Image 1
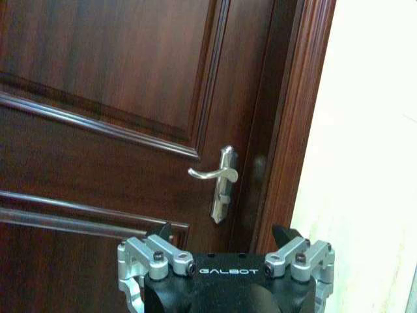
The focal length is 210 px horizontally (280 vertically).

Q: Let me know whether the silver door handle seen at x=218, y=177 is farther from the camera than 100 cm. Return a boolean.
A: False
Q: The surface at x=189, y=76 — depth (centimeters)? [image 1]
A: Relative to the camera, the surface at x=189, y=76 sits at a depth of 50.9 cm.
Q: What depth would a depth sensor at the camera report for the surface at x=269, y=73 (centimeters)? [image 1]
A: In camera coordinates, the surface at x=269, y=73 has a depth of 51.9 cm.
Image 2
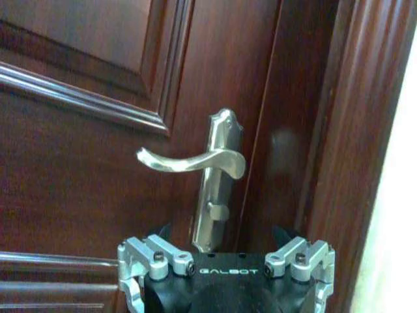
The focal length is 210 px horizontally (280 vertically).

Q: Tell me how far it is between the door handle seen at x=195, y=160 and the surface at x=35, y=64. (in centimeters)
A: The estimated distance from the surface at x=35, y=64 to the door handle seen at x=195, y=160 is 18.6 cm.
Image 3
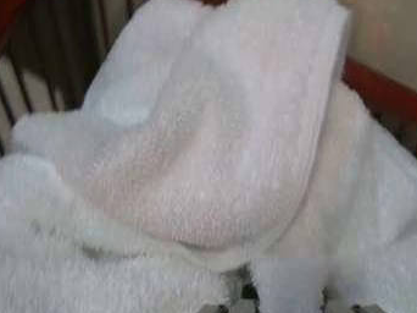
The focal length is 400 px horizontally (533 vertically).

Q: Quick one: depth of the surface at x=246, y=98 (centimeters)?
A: Along the camera's viewing axis, the surface at x=246, y=98 is 21.4 cm out.
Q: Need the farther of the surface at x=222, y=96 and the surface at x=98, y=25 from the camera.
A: Out of the surface at x=222, y=96 and the surface at x=98, y=25, the one further from the camera is the surface at x=98, y=25.
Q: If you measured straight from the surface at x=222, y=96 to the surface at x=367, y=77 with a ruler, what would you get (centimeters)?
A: distance from the surface at x=222, y=96 to the surface at x=367, y=77 is roughly 10.5 cm
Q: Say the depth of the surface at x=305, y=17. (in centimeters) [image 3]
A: The scene depth at the surface at x=305, y=17 is 22.3 cm.
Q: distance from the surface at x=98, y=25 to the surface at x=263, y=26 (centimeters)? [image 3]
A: The actual distance between the surface at x=98, y=25 and the surface at x=263, y=26 is close to 19.8 cm.
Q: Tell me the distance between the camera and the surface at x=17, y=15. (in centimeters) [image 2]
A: From the look of it, the surface at x=17, y=15 is 21.2 cm from the camera.
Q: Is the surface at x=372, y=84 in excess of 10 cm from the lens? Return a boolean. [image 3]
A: True
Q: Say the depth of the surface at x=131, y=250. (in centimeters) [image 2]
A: The scene depth at the surface at x=131, y=250 is 14.4 cm.
